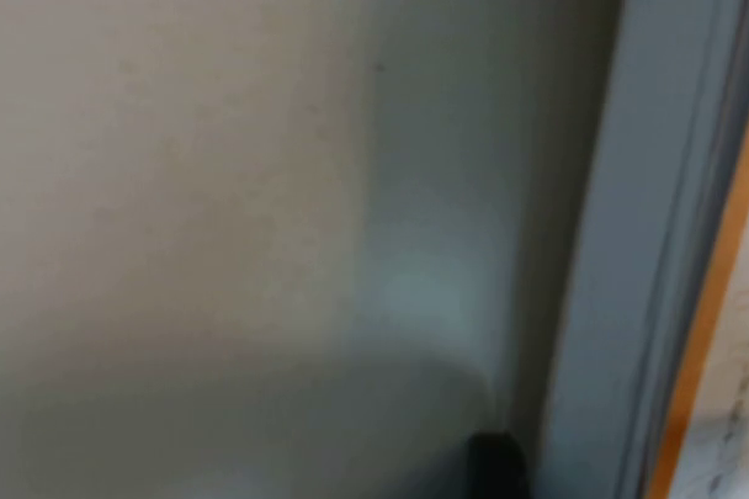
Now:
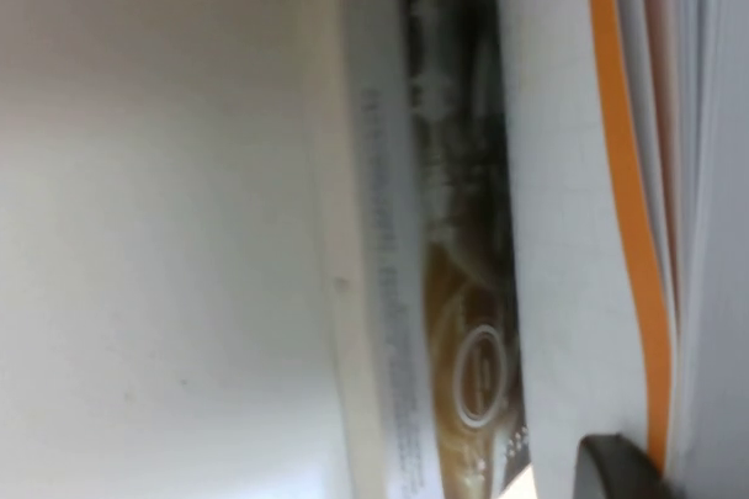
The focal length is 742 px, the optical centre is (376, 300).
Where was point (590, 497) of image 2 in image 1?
on the gripper
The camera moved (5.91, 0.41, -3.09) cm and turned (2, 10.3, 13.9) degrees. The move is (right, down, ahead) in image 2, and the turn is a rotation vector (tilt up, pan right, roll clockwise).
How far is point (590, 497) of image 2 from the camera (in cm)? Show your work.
Match in image 1: it moves with the camera, so can't triangulate
Depth ≈ 10.1 cm
